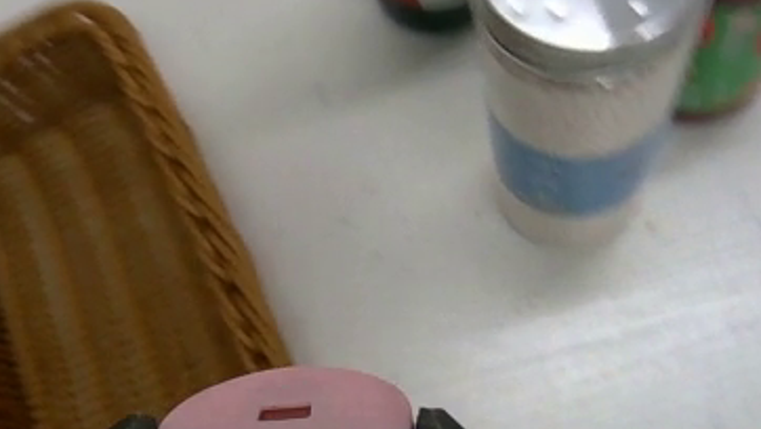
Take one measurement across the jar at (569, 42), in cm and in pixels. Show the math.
Actual size ~ 5.2 cm
Opposite edges: (483, 34), (688, 54)
Apparent size = sqrt((688 - 483)**2 + (54 - 34)**2) = 206 px
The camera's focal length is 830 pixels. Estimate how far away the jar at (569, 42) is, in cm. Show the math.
Distance = focal length * actual size / apparent size = 830 * 5.2 / 206 = 21.0 cm
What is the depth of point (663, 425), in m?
0.31
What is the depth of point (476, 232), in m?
0.35
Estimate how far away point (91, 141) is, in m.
0.40
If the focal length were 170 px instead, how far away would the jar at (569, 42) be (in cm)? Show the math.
Distance = focal length * actual size / apparent size = 170 * 5.2 / 206 = 4.3 cm
